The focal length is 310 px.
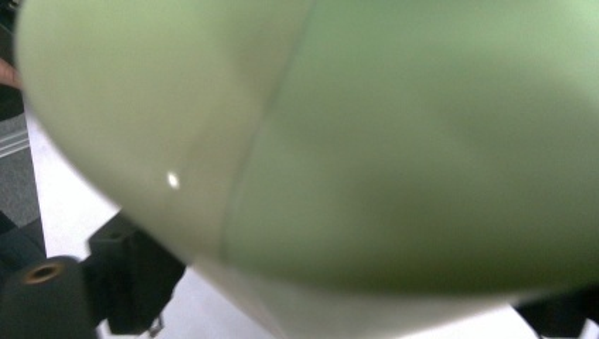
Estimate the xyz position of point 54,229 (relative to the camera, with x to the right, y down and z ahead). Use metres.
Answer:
(-0.172, 0.043, 0.214)

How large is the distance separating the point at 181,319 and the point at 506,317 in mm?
189

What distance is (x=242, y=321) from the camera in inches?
7.06

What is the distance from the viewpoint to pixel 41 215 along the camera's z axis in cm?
22.0

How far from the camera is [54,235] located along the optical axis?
0.693ft

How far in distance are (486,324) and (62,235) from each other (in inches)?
10.89

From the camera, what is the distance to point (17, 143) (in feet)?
3.718

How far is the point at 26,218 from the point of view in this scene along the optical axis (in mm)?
966

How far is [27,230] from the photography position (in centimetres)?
29.8

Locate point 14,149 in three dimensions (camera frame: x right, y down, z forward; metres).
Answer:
(-1.045, -0.074, 1.122)

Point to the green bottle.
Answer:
(339,141)

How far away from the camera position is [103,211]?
8.66 inches

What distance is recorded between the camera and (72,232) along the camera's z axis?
212 millimetres
